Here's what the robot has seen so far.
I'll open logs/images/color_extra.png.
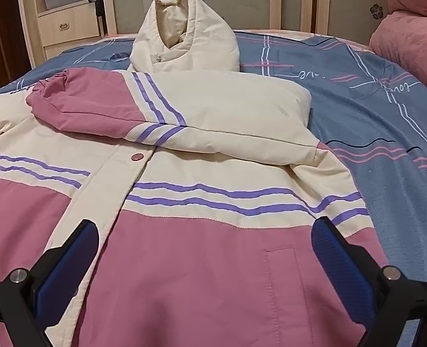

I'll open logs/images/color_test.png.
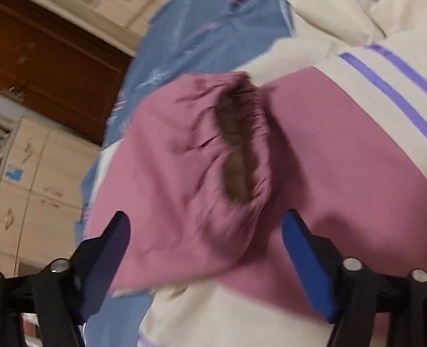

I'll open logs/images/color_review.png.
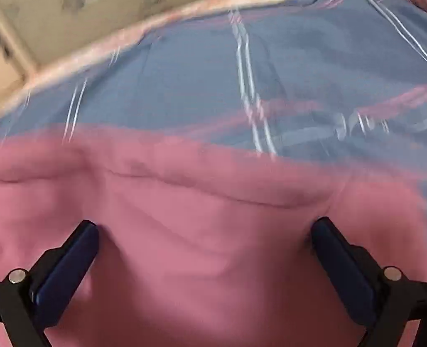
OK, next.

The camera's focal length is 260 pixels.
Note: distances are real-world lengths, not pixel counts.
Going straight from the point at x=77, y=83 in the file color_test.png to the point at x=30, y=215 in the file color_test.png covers 105.8 cm.
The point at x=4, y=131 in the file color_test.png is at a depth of 133.1 cm.
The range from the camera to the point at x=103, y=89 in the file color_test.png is 182.4 cm.
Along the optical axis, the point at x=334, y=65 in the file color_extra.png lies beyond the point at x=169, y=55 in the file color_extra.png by 17.2 cm.
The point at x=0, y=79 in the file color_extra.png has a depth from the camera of 152.3 cm.
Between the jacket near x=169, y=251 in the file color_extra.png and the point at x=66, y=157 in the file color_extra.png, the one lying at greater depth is the point at x=66, y=157 in the file color_extra.png.
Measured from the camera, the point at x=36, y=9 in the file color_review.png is 54.6 cm away.
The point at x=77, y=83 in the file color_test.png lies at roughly 166.5 cm from the camera.
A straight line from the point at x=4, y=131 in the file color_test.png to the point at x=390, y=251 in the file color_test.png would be 200.1 cm long.
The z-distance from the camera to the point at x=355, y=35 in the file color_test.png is 15.7 cm.
